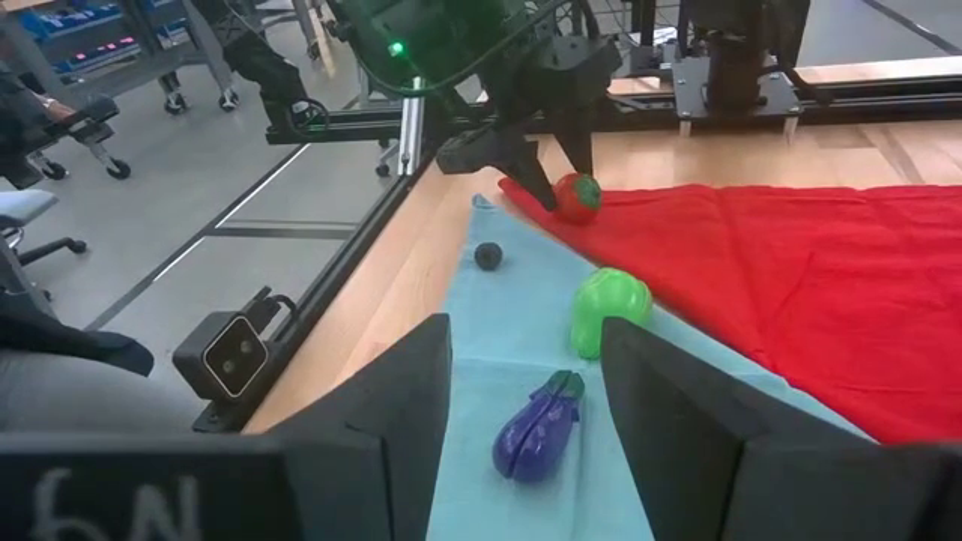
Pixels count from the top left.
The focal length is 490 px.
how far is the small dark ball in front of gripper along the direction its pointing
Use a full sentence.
Projected onto the approach axis, the distance from the fingertips to the small dark ball comes to 29.5 cm.

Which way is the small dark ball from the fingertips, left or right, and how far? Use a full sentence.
Measured left/right from the fingertips, the small dark ball sits 0.4 cm left.

